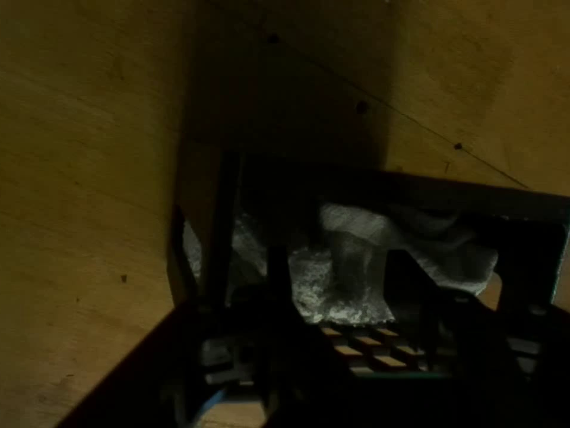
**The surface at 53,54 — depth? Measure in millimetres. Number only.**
216

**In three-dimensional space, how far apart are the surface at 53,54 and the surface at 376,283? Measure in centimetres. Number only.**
19.8

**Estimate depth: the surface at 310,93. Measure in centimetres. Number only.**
26.4

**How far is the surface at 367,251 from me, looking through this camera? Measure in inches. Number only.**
8.2

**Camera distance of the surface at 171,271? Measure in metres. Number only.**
0.235

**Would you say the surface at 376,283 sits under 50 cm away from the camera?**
yes

